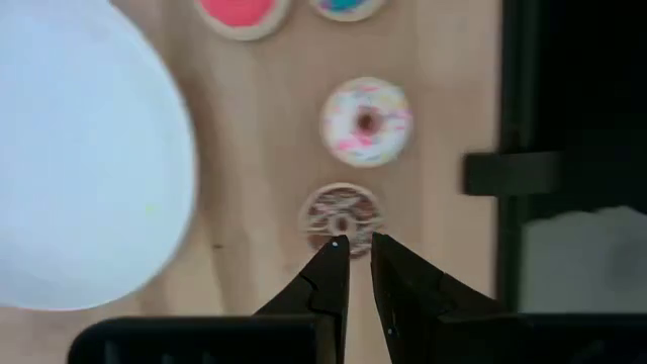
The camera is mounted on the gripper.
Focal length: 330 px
the small white donut at 366,120 / pixel 302,209 distance (inches): 2.7
3D dist pixel 101,313 to pixel 164,153 (inches): 5.5
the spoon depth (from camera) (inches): not in frame
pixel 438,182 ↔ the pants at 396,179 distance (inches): pants not visible
direct distance pixel 466,184–the small brown donut at 342,211 (inches): 3.1
measured depth of pixel 352,127 (inches): 7.5
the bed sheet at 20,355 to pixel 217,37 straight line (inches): bed sheet not visible
